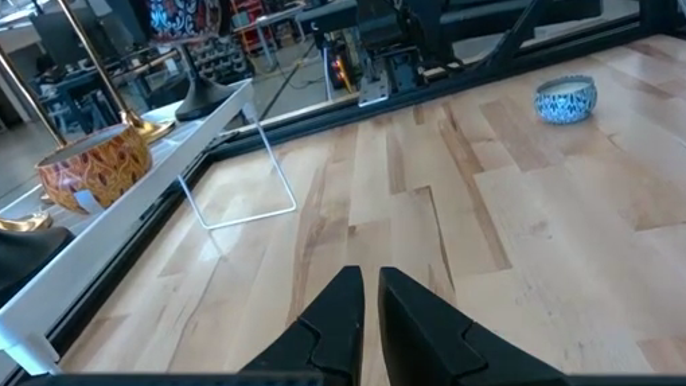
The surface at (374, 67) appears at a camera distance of 0.743 metres.
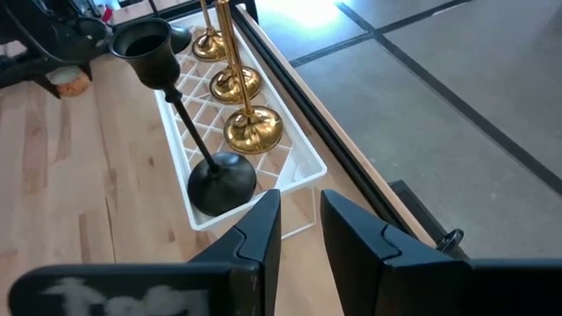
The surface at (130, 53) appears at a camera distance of 0.151 metres.
